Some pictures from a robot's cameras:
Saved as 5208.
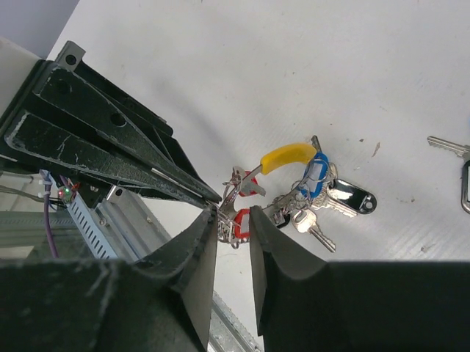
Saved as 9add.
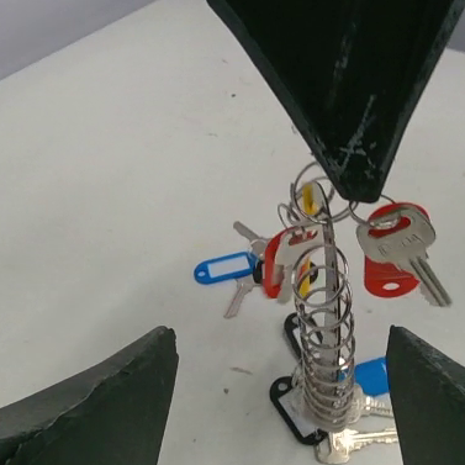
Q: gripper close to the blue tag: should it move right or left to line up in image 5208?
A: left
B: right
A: B
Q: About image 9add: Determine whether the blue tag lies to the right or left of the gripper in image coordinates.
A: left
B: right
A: B
